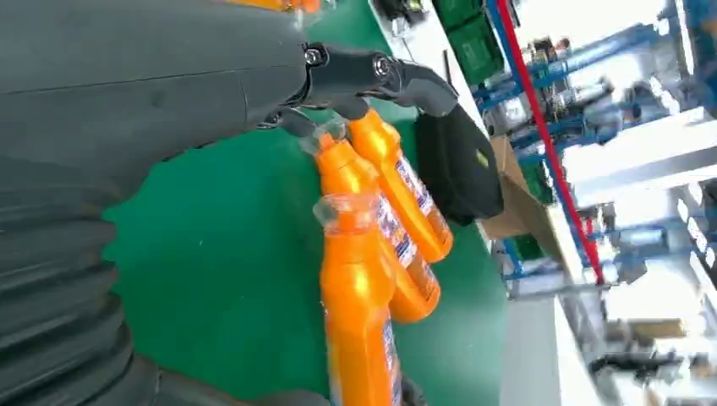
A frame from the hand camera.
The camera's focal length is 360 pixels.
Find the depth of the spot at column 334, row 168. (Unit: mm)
432
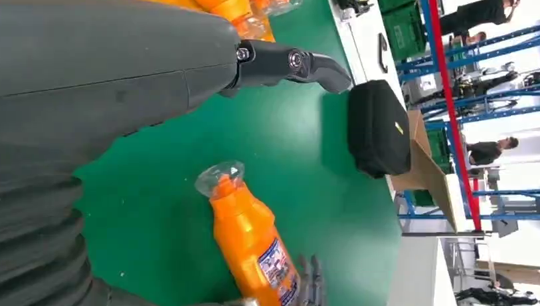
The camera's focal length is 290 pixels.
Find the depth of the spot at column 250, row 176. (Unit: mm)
425
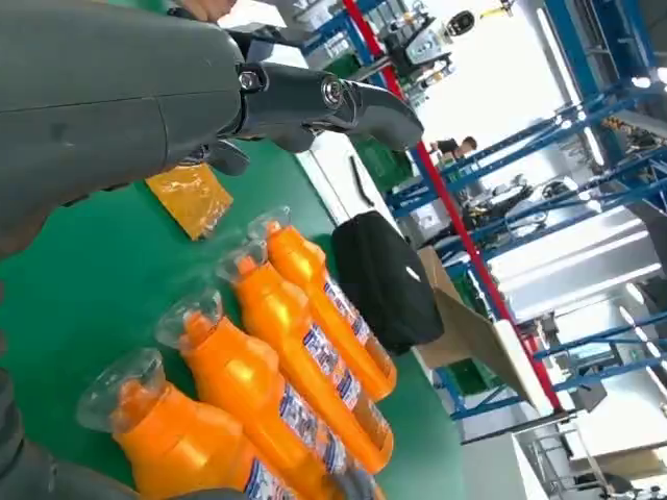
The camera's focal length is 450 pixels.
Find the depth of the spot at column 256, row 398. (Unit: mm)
342
